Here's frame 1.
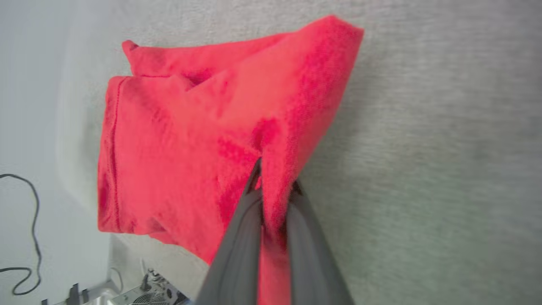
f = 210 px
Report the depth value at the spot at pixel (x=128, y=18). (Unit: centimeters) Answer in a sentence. The spot at pixel (x=128, y=18) lies at roughly 25.4cm from the camera.
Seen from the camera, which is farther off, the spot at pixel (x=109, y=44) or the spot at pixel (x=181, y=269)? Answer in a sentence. From the camera's viewpoint, the farther of the spot at pixel (x=109, y=44) and the spot at pixel (x=181, y=269) is the spot at pixel (x=109, y=44).
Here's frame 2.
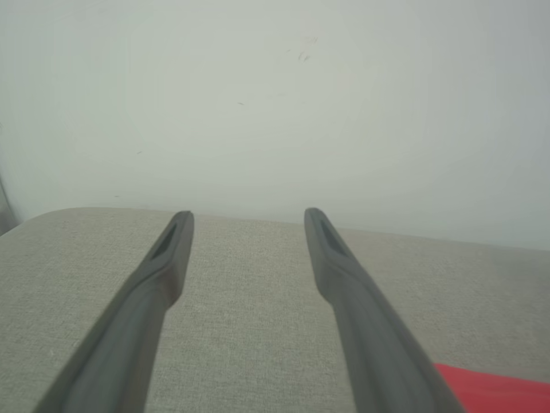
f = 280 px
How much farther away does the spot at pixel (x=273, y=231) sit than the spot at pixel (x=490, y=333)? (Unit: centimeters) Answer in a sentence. The difference in camera distance, the spot at pixel (x=273, y=231) minus the spot at pixel (x=490, y=333), is 14.7cm.
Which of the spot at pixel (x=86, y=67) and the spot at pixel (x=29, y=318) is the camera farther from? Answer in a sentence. Comparing the spot at pixel (x=29, y=318) and the spot at pixel (x=86, y=67), the more distant object is the spot at pixel (x=86, y=67).
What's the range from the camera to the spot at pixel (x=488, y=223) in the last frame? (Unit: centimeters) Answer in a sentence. The z-distance from the camera to the spot at pixel (x=488, y=223) in the last frame is 65.8cm.
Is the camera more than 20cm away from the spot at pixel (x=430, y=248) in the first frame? no
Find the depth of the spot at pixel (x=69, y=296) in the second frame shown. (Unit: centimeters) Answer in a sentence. The depth at the spot at pixel (x=69, y=296) in the second frame shown is 27.3cm.
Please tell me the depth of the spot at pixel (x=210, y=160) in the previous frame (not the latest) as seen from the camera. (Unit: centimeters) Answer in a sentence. The camera sees the spot at pixel (x=210, y=160) in the previous frame (not the latest) at a depth of 14.3cm.
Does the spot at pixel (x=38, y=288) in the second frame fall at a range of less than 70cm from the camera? yes
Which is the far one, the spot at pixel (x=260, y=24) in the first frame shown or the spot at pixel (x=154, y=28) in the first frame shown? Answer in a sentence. Between the spot at pixel (x=260, y=24) in the first frame shown and the spot at pixel (x=154, y=28) in the first frame shown, the more distant from the lens is the spot at pixel (x=154, y=28) in the first frame shown.
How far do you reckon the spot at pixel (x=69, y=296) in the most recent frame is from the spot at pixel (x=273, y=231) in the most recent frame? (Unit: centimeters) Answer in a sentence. In the real scene, the spot at pixel (x=69, y=296) in the most recent frame and the spot at pixel (x=273, y=231) in the most recent frame are separated by 26.8cm, point to point.
